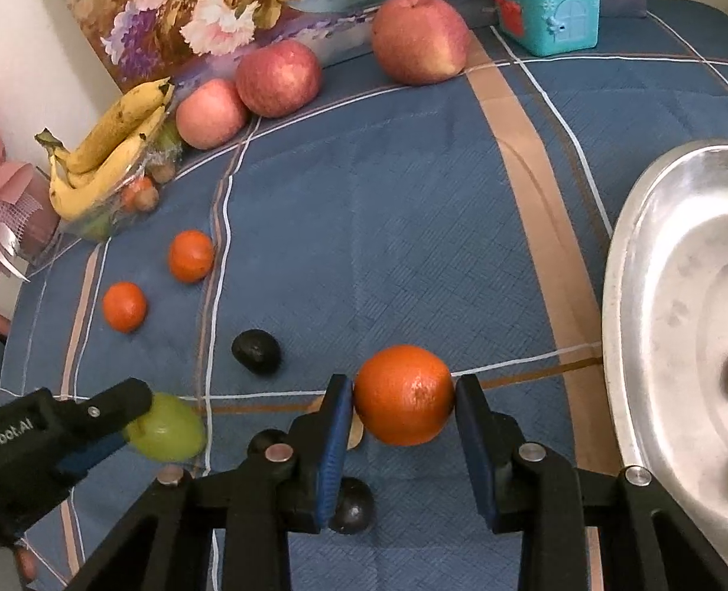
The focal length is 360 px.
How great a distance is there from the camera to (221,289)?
0.747 feet

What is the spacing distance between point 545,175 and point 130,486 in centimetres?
33.3

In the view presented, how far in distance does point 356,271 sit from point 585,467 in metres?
0.15

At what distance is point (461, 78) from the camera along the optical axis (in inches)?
9.01

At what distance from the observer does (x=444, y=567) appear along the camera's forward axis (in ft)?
0.39

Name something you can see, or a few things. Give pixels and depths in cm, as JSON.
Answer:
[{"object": "teal box", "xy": [546, 0], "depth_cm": 17.1}, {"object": "silver plate", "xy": [668, 251], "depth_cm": 13.0}]

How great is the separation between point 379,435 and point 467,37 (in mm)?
266

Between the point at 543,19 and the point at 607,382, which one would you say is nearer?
the point at 607,382

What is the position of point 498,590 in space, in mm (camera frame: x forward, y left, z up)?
(106, -52, -125)

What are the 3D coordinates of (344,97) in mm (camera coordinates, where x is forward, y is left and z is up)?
(268, 20, 164)

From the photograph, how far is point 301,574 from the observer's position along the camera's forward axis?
13.7 centimetres

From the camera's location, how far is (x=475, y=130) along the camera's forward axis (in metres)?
0.20

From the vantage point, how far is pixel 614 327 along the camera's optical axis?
4.21 inches

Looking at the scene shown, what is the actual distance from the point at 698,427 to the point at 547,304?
0.10 metres

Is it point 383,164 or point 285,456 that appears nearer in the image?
point 285,456

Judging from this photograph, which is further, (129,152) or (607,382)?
(129,152)

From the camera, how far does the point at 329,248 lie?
0.674 feet

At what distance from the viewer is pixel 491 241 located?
170 mm
